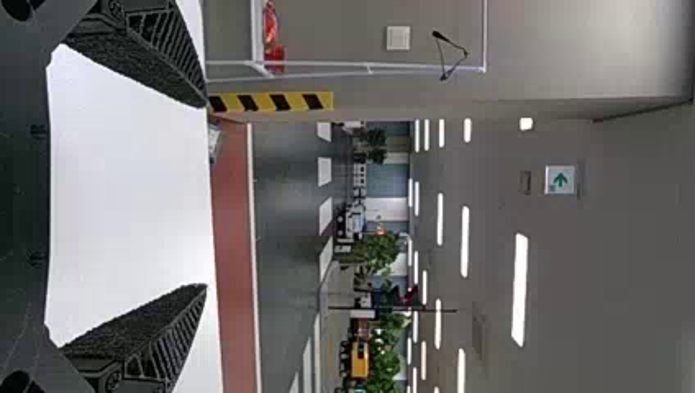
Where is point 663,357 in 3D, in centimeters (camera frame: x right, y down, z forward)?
(181.8, 94.0, 203.1)

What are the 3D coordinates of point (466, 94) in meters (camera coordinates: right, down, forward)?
(0.644, -0.548, 1.921)

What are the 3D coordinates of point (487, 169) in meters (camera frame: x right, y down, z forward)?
(2.040, -0.373, 5.166)

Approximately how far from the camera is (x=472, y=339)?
5803 millimetres

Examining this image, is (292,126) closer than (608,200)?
No

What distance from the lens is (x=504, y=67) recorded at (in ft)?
6.208

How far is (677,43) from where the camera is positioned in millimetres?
1813

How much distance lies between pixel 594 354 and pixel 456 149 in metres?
4.897

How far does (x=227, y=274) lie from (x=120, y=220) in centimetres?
250.8

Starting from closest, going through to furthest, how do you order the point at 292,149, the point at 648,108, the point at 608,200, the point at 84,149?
the point at 84,149
the point at 648,108
the point at 608,200
the point at 292,149

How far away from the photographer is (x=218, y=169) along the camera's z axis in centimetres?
246.0

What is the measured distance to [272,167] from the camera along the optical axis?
373.6 cm

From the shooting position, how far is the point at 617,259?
2407mm

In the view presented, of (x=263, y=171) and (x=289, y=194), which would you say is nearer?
(x=263, y=171)

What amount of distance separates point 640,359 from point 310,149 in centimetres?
472.2

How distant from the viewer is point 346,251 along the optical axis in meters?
8.559

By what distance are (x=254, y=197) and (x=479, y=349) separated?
434.5 cm

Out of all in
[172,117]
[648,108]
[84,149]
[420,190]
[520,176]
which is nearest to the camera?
[84,149]

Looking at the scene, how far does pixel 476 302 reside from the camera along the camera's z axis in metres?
5.693

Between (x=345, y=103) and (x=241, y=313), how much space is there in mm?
1963

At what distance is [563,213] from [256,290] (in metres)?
2.792

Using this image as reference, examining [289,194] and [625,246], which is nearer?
[625,246]

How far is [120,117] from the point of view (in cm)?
31.5
